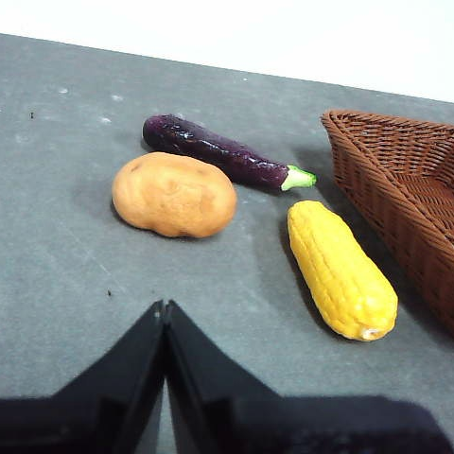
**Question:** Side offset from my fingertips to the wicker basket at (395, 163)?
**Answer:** 10.1 inches right

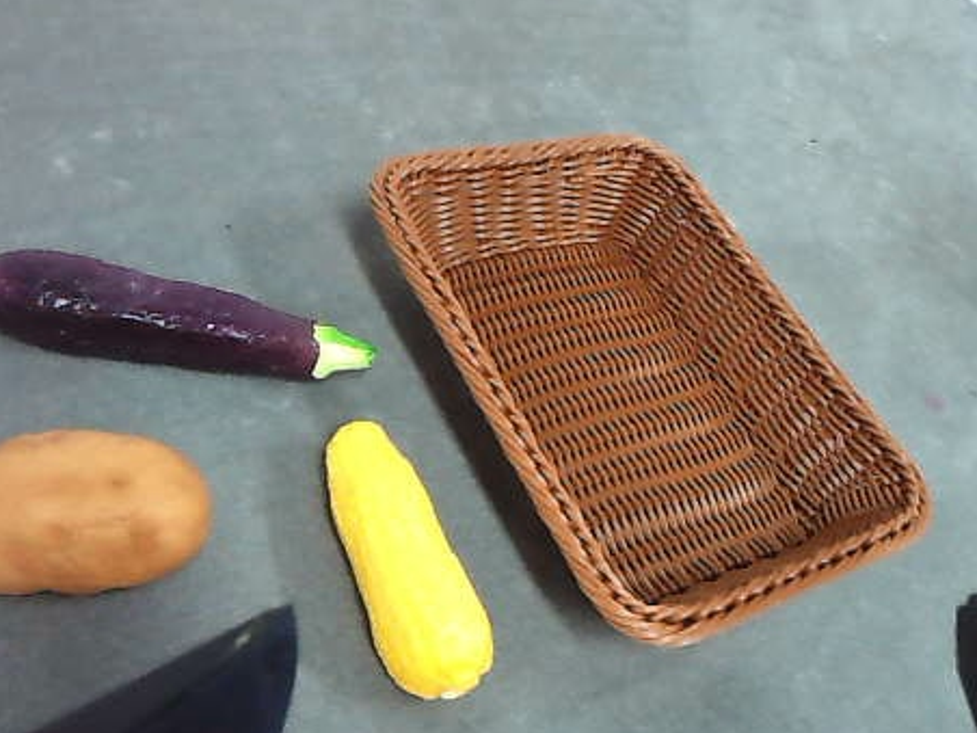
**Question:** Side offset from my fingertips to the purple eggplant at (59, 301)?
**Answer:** 9.8 inches left

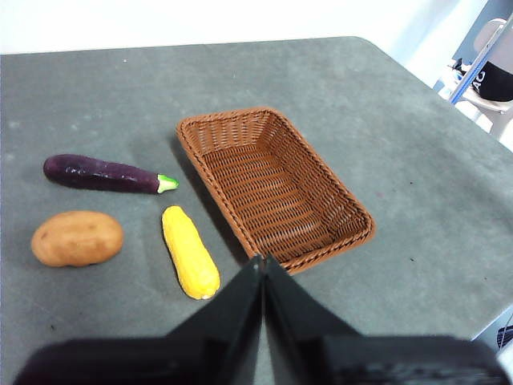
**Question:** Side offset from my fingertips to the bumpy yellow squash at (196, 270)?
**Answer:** 3.0 inches left

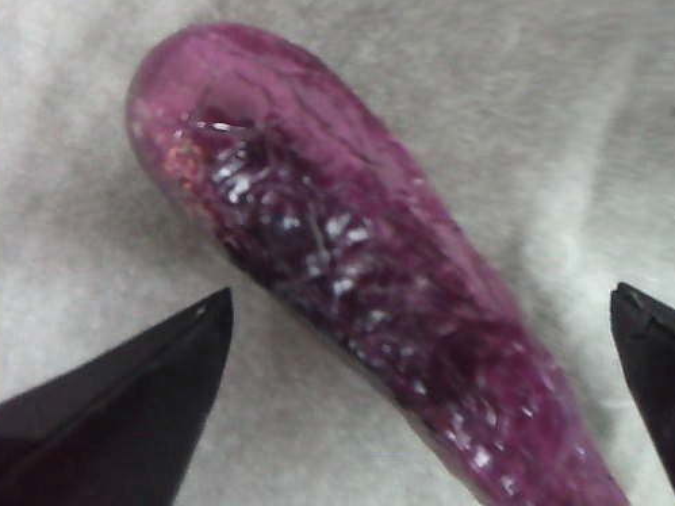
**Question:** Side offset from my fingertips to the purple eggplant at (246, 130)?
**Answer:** 1.4 inches left

